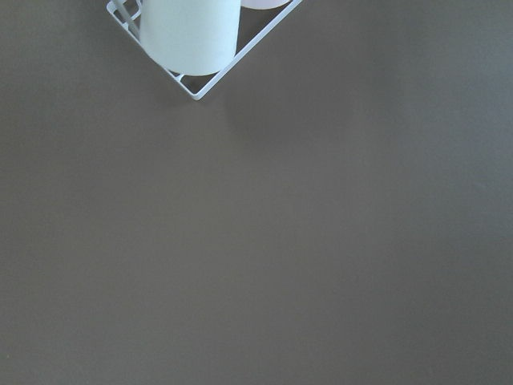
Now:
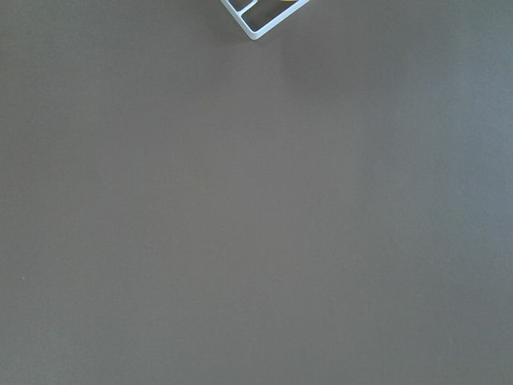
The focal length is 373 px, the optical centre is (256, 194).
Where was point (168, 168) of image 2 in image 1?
[130, 235]
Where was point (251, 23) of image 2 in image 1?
[190, 87]
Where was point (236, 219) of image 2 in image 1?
[201, 276]
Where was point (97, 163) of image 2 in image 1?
[63, 239]
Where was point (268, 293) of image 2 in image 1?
[241, 344]
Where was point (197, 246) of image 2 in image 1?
[167, 307]
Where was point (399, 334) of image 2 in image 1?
[376, 371]
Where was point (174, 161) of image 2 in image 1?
[135, 228]
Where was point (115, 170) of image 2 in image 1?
[80, 244]
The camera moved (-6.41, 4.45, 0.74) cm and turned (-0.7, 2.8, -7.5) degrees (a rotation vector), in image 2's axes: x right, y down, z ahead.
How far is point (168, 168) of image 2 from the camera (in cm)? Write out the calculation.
Match in image 1: (130, 235)
Lens distortion: small
Without the rotation = (130, 235) rotated by (0.7, -2.8, 7.5) degrees = (105, 213)
Shift in x = 105 - 168 = -63 px
Pixels from centre = 105 - 256 = -151 px
Depth = (focal length * move right - pixels from centre * move ahead) / shift = (373 * (-6.41) - (-151) * 0.74) / (-63) = (-2390.93 - (-111.74)) / (-63) = -2279.19 / (-63) = 36.2 cm
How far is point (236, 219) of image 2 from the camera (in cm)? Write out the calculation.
Match in image 1: (201, 276)
Lens distortion: small
Without the rotation = (201, 276) rotated by (0.7, -2.8, 7.5) degrees = (172, 263)
Shift in x = 172 - 236 = -64 px
Pixels from centre = 172 - 256 = -84 px
Depth = (focal length * move right - pixels from centre * move ahead) / shift = (373 * (-6.41) - (-84) * 0.74) / (-64) = (-2390.93 - (-62.16)) / (-64) = -2328.77 / (-64) = 36.4 cm
